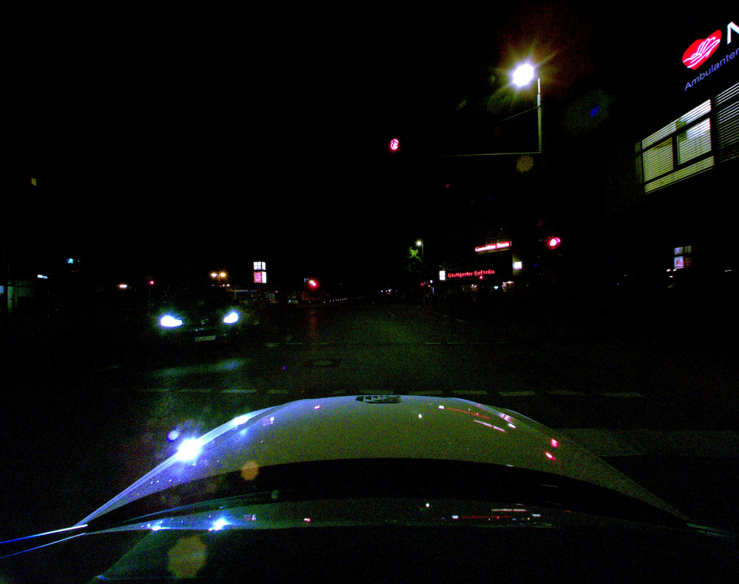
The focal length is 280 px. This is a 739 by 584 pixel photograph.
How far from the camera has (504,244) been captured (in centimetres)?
3339

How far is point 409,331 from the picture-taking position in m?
10.7

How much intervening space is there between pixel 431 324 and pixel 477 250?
26.4 meters

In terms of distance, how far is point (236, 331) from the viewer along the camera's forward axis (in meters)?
8.32

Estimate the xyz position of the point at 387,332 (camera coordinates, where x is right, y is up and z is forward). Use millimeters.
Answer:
(485, -1589, 10685)

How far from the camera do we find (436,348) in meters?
7.49

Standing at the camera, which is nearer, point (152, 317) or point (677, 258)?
point (677, 258)

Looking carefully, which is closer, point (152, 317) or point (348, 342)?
point (348, 342)

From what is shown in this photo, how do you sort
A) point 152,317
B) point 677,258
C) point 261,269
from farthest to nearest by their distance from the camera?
1. point 261,269
2. point 152,317
3. point 677,258

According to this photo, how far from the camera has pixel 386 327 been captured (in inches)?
470

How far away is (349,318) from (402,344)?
9158 mm

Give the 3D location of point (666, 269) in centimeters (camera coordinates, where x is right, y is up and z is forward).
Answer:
(1444, 103, 1368)

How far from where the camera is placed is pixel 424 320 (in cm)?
1470

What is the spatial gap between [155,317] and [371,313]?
56.3 ft

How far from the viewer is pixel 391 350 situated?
728cm

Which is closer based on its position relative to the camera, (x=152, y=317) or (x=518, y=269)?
(x=152, y=317)

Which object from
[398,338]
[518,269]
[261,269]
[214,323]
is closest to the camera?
[214,323]

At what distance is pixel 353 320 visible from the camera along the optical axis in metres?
15.9

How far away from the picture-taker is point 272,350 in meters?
7.58

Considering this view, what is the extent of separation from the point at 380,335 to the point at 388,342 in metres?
1.60

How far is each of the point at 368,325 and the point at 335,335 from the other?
125 inches

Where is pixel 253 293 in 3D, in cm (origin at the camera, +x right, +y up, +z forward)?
(-2453, -68, 5617)

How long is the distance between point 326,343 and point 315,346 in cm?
42
